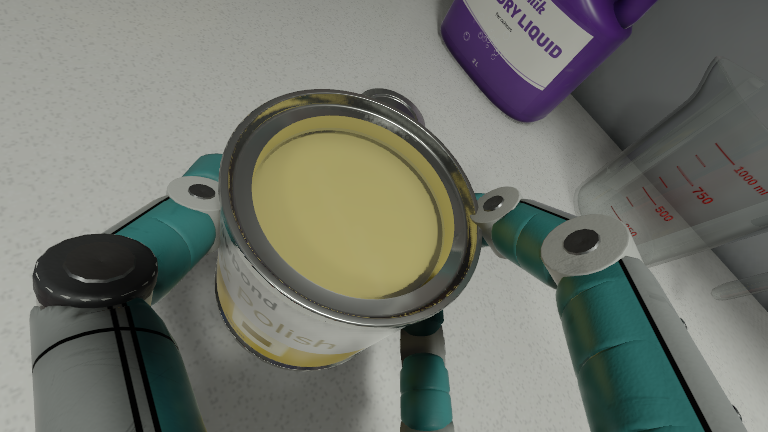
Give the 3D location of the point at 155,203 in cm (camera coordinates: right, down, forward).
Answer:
(-5.5, -0.3, 8.6)

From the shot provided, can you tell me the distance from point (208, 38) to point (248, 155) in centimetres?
24.7

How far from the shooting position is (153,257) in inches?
2.81

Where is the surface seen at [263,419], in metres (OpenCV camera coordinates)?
(-0.058, 0.099, 0.173)

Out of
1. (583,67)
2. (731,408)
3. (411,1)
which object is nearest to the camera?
(731,408)

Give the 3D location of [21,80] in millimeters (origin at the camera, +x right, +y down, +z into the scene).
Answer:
(-212, -79, 209)

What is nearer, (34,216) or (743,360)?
(34,216)

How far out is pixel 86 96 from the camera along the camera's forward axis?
8.61 inches

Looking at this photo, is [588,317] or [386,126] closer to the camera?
[588,317]

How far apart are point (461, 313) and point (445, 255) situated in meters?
0.154

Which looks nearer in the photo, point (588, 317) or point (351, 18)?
point (588, 317)

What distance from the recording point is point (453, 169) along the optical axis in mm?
117

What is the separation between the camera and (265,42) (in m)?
0.302

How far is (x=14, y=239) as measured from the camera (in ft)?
0.559

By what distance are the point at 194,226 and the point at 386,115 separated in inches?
2.66

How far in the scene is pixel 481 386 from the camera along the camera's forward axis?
224mm

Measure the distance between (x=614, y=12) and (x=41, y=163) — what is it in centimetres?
42.0

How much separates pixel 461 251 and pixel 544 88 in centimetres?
30.9

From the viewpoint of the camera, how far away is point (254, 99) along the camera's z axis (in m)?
0.267

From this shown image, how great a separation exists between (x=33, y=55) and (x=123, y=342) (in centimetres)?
26.6

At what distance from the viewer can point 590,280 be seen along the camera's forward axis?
67 millimetres

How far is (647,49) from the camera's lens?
15.73 inches

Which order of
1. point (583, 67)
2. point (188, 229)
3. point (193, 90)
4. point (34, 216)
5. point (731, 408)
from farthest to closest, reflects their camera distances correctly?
point (583, 67)
point (193, 90)
point (34, 216)
point (188, 229)
point (731, 408)
